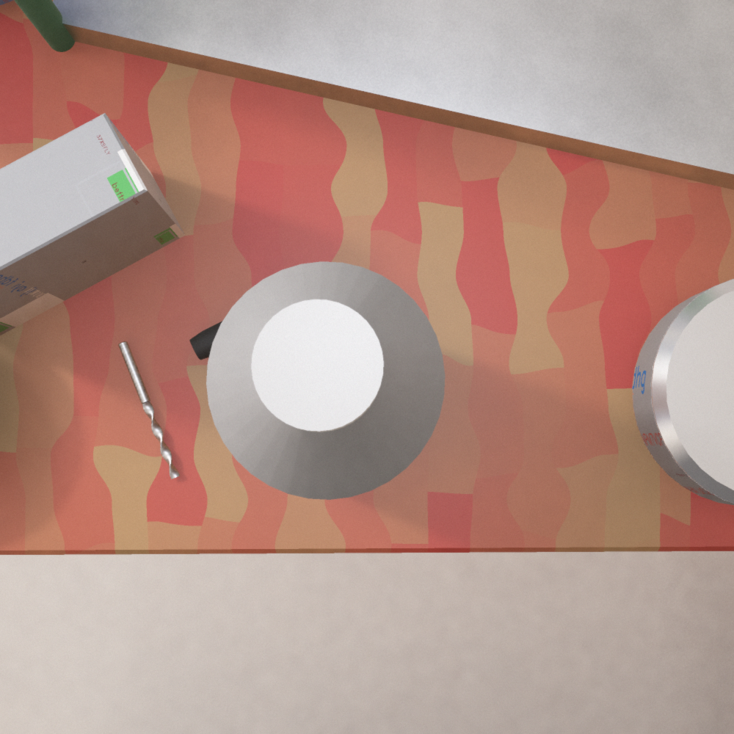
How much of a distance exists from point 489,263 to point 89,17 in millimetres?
181

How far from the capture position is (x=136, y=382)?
1.286 ft

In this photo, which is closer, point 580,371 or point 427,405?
point 427,405

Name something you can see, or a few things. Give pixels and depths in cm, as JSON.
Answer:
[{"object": "bottle", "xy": [325, 380], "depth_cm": 23.0}]

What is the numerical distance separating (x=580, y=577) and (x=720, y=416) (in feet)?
2.59

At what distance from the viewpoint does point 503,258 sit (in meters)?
0.40

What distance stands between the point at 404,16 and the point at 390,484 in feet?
0.59

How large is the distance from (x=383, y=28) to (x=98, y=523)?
0.22 metres

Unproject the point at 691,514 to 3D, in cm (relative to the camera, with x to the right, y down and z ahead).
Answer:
(12.6, 5.7, 39.2)

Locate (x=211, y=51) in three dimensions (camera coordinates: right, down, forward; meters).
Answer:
(-0.060, -0.121, 0.388)

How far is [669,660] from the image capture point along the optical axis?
1107 millimetres

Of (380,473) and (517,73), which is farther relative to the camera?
(517,73)

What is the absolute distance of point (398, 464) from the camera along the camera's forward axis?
27.5 centimetres

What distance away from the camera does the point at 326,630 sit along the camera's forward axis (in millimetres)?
1108

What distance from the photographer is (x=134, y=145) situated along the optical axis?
1.322 feet

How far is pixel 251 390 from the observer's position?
25.6 cm

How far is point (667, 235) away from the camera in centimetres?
40.1

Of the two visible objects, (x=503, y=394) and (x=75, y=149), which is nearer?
(x=75, y=149)
